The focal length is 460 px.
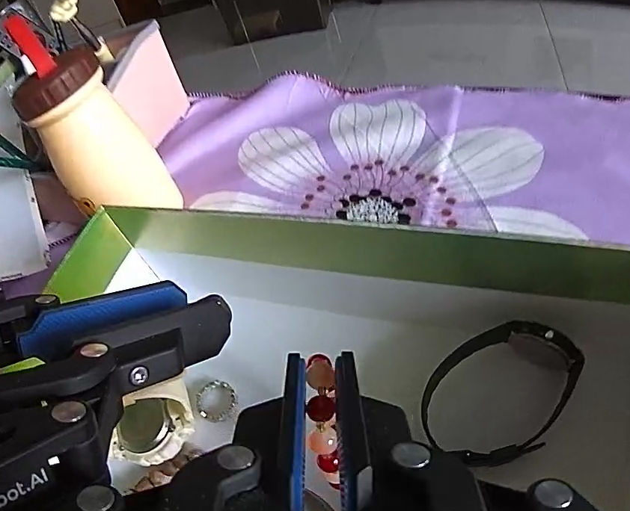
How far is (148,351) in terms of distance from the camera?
0.115 metres

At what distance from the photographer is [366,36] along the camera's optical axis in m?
1.406

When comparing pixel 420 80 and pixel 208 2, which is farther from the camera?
pixel 208 2

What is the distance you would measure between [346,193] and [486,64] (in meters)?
1.090

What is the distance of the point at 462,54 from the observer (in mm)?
1210

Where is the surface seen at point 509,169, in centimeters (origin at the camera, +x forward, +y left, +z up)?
(27.6, -12.5, 5.5)

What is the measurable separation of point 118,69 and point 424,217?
27.0cm

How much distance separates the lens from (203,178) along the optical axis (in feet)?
1.142

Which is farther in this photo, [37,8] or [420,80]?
[37,8]

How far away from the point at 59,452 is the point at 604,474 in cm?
19.5

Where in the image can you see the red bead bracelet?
[322, 415]

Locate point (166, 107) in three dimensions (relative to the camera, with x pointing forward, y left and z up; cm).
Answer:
(39.8, 13.8, 13.7)

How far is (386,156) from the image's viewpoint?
313 mm

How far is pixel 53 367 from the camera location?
0.089 meters

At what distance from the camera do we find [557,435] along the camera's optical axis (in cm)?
16.8

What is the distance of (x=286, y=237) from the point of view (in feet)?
0.653

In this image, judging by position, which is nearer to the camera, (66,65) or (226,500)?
(226,500)

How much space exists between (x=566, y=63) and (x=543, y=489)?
1.350m

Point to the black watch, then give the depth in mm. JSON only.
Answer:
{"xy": [517, 385], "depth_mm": 188}
